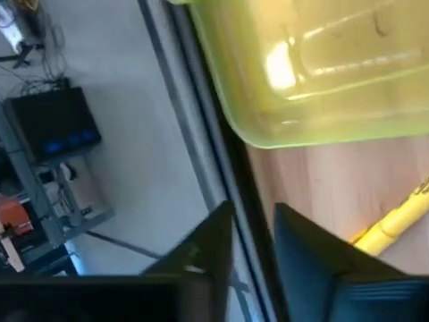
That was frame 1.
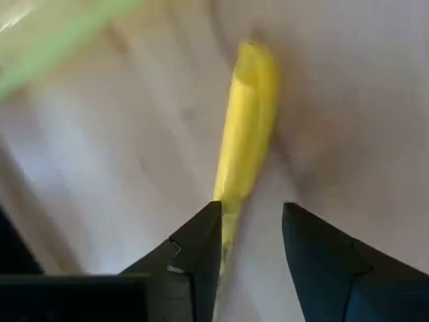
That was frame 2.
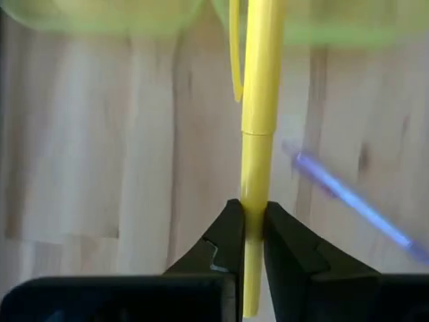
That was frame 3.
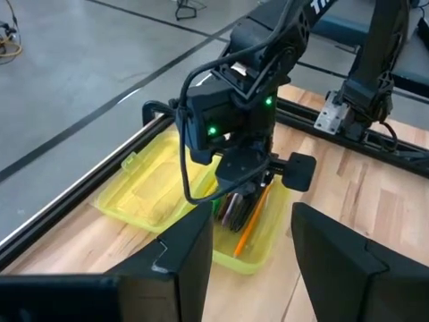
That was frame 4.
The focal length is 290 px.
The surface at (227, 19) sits 3.46 m from the camera.
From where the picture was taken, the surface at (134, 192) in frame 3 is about 0.22 m away.
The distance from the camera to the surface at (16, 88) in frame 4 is 2.19 m.
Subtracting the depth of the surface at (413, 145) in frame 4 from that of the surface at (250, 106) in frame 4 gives -0.28 m.
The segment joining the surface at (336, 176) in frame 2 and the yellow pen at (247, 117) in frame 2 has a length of 0.04 m.
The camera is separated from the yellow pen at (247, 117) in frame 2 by 0.10 m.
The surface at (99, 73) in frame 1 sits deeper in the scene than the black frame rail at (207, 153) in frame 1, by 1.84 m.
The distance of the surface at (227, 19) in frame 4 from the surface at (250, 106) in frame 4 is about 3.53 m.
